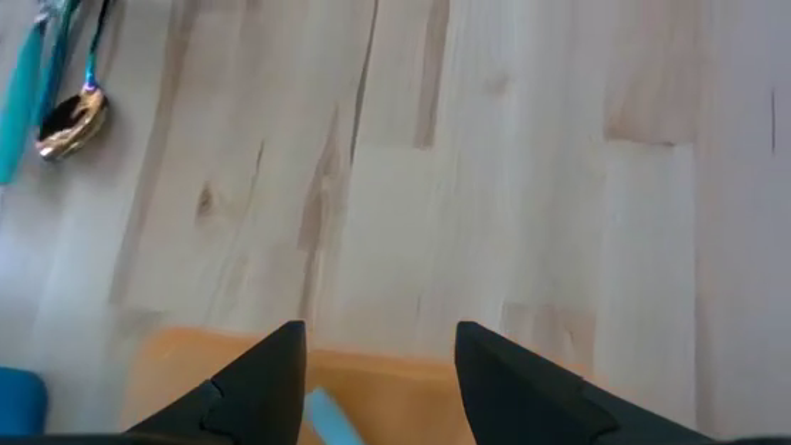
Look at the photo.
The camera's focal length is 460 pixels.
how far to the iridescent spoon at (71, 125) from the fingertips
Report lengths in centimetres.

Approx. 26.6 cm.

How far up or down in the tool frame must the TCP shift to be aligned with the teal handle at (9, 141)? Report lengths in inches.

Up by 1.0 in.

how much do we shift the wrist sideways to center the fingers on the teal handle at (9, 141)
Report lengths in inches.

Left by 9.1 in.

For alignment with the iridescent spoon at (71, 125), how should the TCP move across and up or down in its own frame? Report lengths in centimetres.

Left by 17.6 cm; up by 3.7 cm.

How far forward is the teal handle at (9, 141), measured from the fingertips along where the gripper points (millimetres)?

Approx. 216 mm.

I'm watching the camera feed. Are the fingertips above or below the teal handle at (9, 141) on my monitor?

Below.

